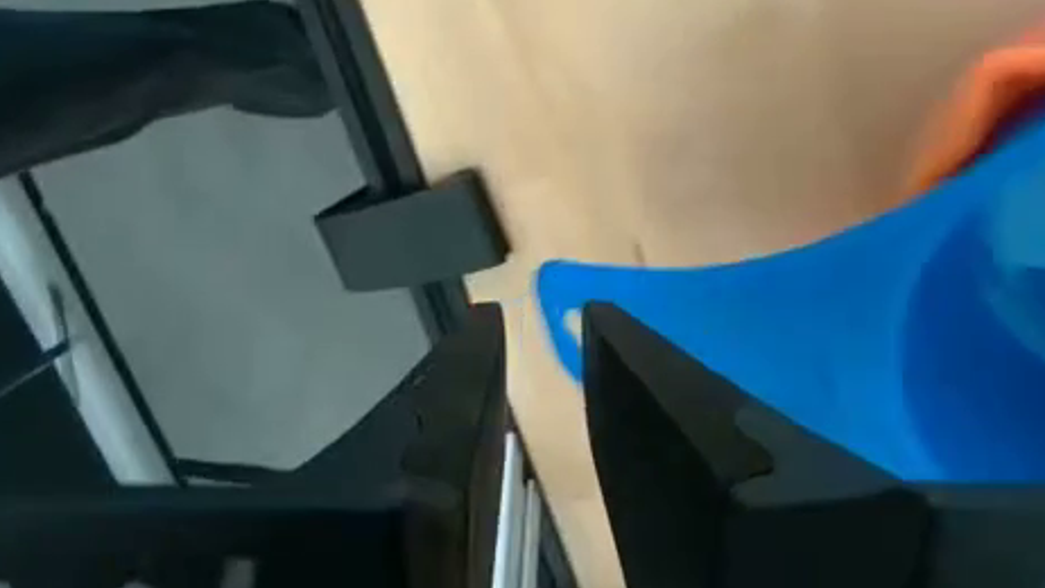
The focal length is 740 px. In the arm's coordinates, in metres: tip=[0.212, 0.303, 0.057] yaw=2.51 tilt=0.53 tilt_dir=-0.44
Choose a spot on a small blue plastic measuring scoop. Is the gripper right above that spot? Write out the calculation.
Small blue plastic measuring scoop: at (976, 338)
Where the gripper would land: (680, 171)
Error right in the image: about 0.060 m
Error up in the image: about -0.013 m
Image right, in the arm's axes = (cos(yaw), sin(yaw)) = (cos(2.51), sin(2.51)) = (-0.807, 0.590)
Image up, in the arm's axes = (-sin(yaw), cos(yaw)) = (-0.590, -0.807)
Move = error right * image right + error up * image up = 0.060 * (-0.807, 0.590) + (-0.013) * (-0.590, -0.807) = (-0.041, 0.046) m
Goal = tip + move = (0.212, 0.303) + (-0.041, 0.046) = (0.171, 0.349) m
Distance to move = sqrt((-0.041)^2 + 0.046^2) = 0.062 m
Lined up (within 0.02 m)? 0.062 >= 0.02, so no
